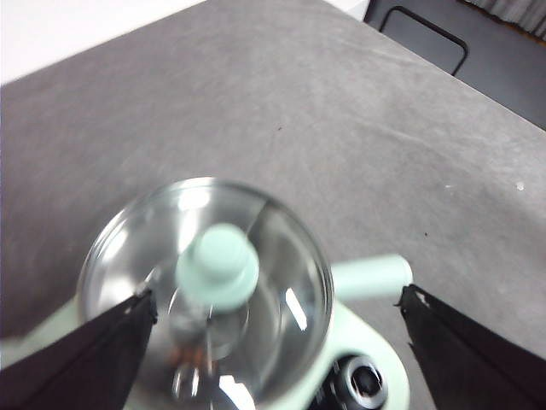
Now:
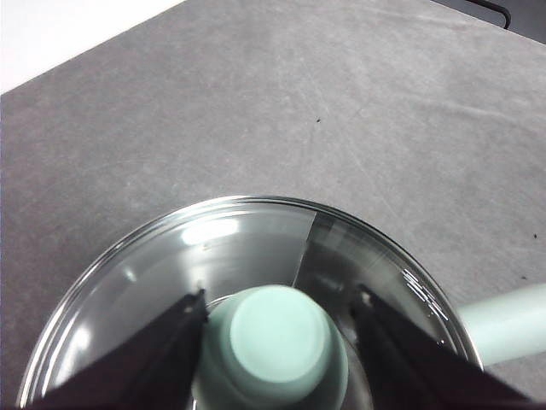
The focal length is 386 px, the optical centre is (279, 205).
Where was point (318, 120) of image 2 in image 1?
[279, 129]
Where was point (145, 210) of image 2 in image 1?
[137, 185]
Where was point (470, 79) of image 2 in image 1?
[404, 109]
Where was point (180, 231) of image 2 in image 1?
[173, 199]
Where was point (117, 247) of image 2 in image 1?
[136, 203]
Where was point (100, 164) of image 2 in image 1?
[102, 145]
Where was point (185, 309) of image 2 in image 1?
on the gripper
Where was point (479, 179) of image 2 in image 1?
[394, 189]
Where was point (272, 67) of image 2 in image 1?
[248, 79]
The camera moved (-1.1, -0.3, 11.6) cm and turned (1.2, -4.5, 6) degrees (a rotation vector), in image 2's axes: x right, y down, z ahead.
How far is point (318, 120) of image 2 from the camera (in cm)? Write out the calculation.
Same point in image 1: (279, 129)
Lens distortion: small
Without the rotation = (279, 129) rotated by (-1.2, 4.5, -6) degrees = (302, 136)
Disparity in x = 302 − 318 = -16 px
Pixels from centre = 302 − 279 = 23 px
Depth = (focal length × move right − pixels from centre × move ahead) ÷ disparity = (386 × (-1.1) − 23 × 11.6) ÷ (-16) = (-424.6 − 266.8) ÷ (-16) = -691.4 ÷ (-16) = 43.2 cm
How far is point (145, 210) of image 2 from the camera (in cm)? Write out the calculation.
Same point in image 1: (137, 185)
Lens distortion: small
Without the rotation = (137, 185) rotated by (-1.2, 4.5, -6) degrees = (170, 206)
Disparity in x = 170 − 145 = 25 px
Pixels from centre = 170 − 279 = -109 px
Depth = (focal length × move right − pixels from centre × move ahead) ÷ disparity = (386 × (-1.1) − (-109) × 11.6) ÷ 25 = (-424.6 − (-1264.4)) ÷ 25 = 839.8 ÷ 25 = 33.6 cm
